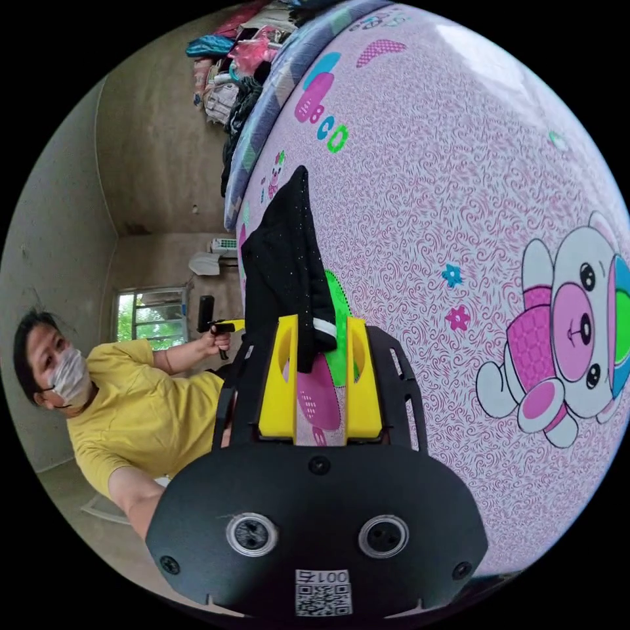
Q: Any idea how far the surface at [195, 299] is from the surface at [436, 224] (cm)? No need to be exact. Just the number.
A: 307
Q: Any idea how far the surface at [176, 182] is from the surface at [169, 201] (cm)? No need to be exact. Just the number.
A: 36
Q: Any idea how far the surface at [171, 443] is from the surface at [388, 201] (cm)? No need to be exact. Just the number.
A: 65
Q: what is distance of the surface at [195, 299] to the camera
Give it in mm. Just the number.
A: 2473
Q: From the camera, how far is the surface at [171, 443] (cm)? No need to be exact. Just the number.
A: 34
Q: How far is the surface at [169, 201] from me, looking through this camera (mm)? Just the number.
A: 1953
